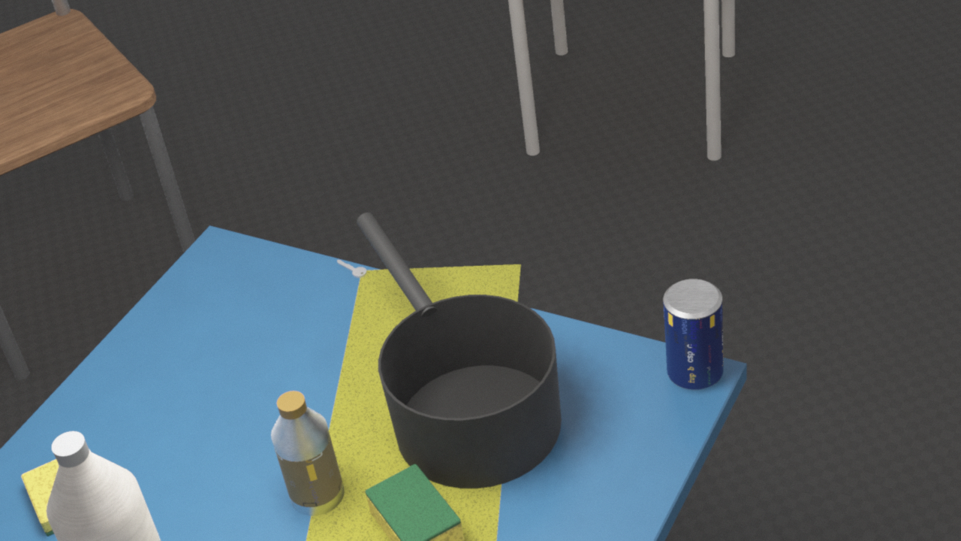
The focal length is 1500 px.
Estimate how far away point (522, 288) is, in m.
2.860
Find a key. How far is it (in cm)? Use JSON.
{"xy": [356, 271], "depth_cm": 198.5}
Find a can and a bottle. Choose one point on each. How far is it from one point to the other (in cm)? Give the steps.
Can: at (694, 333), depth ~ 169.2 cm
Bottle: at (306, 457), depth ~ 161.8 cm
Offset in the image plane ~ 44.6 cm
Depth offset = 169.2 - 161.8 = 7.4 cm
Straight-line distance = sqrt(offset in the image plane**2 + depth offset**2) = sqrt(44.6**2 + 7.4**2) = 45.2 cm
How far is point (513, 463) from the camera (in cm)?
166.7
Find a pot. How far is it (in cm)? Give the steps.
Position in the image: (467, 380)
Opposite edges: (379, 357), (551, 332)
Apparent span = sqrt((551 - 379)**2 + (357 - 332)**2) = 174 px
Real span ~ 19.7 cm
Depth = focal length * real span / apparent span = 1500 * 19.7 / 174 = 169.8 cm
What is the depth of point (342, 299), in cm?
195.1
